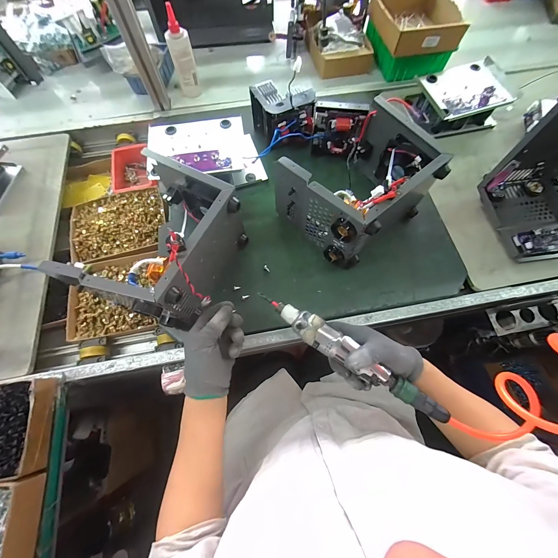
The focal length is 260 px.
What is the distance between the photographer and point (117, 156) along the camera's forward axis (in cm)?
66.6

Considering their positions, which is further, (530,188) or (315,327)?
(530,188)

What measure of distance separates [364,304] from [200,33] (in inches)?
37.42

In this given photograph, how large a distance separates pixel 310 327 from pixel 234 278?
194 millimetres

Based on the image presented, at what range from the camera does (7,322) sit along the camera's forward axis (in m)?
0.472

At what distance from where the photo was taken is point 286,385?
53.5 cm

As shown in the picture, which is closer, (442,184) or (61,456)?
(61,456)

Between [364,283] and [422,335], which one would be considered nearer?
[364,283]

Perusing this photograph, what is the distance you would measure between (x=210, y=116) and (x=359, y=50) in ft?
1.424

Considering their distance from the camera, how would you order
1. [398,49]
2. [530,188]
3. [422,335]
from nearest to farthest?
1. [530,188]
2. [398,49]
3. [422,335]

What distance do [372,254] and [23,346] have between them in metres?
0.663

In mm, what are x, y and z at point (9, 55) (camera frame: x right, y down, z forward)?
(-702, -581, 666)

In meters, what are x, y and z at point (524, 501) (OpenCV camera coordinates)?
(0.212, 0.192, 0.225)

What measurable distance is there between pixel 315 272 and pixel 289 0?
832 mm

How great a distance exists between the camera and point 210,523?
1.076 ft

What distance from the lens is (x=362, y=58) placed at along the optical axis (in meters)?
0.703

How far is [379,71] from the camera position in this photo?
73.1 cm

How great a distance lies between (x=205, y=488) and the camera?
342mm

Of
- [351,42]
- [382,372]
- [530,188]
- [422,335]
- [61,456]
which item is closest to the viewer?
[382,372]

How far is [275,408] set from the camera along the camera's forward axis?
1.673ft

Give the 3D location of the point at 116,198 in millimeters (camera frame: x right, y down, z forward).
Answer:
(-387, -191, 614)

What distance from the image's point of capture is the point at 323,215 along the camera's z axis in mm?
423

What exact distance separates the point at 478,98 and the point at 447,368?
1.000 m
